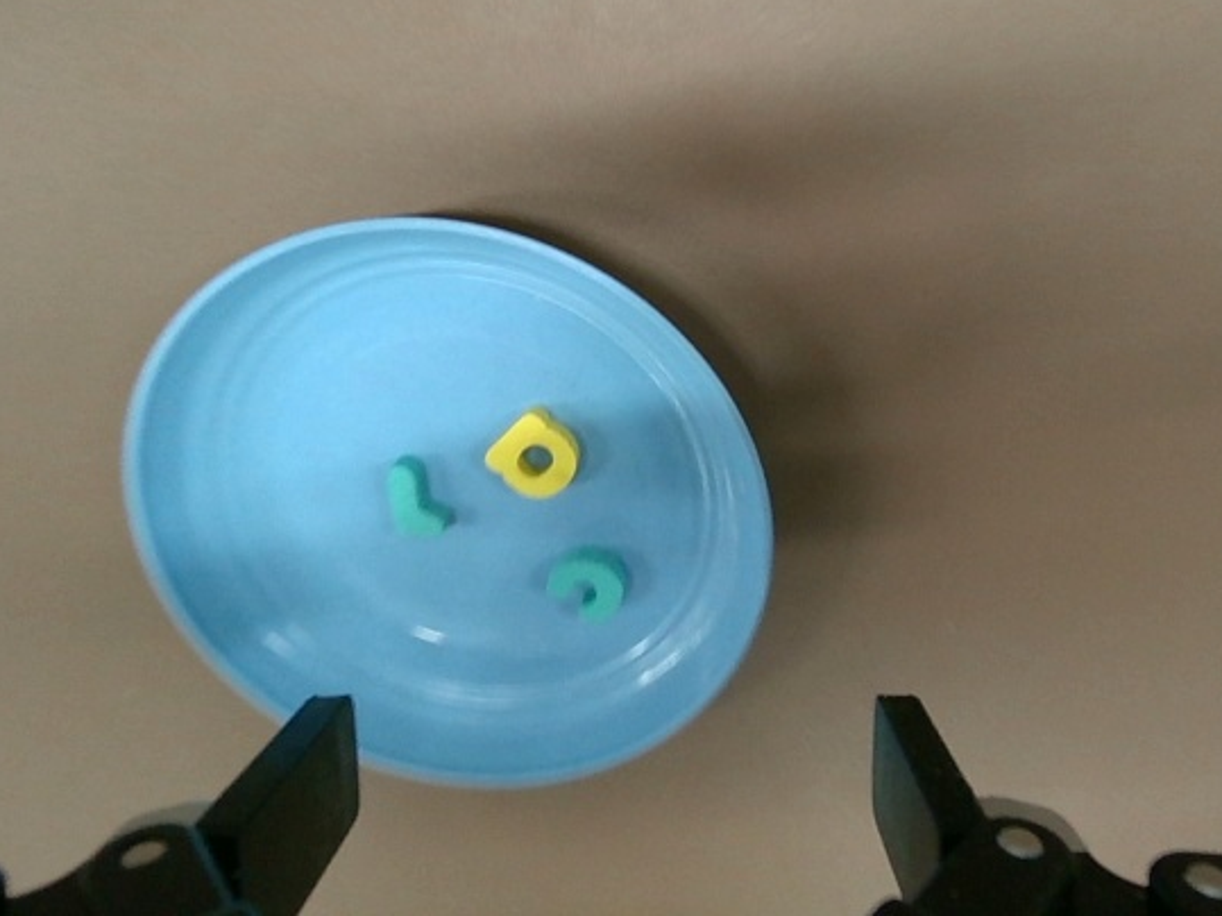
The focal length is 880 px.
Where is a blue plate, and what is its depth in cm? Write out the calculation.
Position in the image: (284, 438)
Edges: (153, 351), (748, 648)
Size in the image = √((748 - 153)² + (648 - 351)²) = 665 px
Actual size ≈ 19.6 cm
Distance = focal length × actual size / size in the image = 880 × 19.6 / 665 = 25.9 cm
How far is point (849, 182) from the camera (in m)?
0.246
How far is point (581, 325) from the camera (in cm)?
25.3
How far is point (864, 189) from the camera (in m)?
0.246
